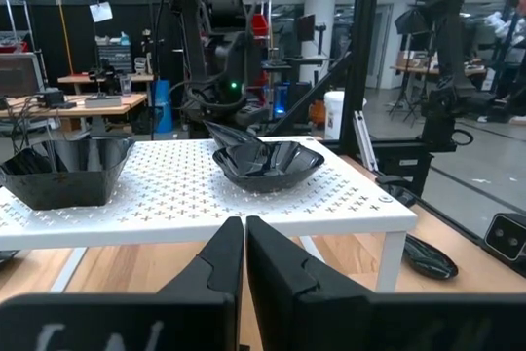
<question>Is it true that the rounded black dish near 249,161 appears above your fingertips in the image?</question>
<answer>yes</answer>
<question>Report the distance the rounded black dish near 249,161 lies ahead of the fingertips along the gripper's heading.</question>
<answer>16.7 cm</answer>
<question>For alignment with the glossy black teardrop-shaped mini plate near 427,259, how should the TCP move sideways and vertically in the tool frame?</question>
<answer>right by 23.3 cm; down by 15.7 cm</answer>
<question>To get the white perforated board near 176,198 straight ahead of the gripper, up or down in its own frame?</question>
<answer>down</answer>
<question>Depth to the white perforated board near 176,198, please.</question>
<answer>24.4 cm</answer>
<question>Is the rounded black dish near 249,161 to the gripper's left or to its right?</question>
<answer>right</answer>
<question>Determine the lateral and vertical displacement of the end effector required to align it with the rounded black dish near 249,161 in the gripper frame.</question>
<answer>right by 1.8 cm; down by 2.4 cm</answer>
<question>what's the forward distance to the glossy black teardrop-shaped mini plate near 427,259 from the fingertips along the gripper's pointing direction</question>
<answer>21.3 cm</answer>
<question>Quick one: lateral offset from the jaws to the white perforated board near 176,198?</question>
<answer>left by 4.2 cm</answer>
